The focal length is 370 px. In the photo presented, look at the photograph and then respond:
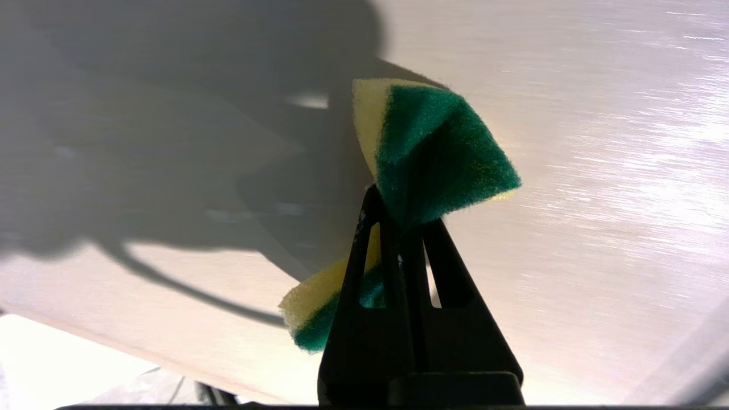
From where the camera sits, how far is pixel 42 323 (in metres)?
0.25

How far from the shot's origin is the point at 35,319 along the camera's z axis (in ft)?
0.82
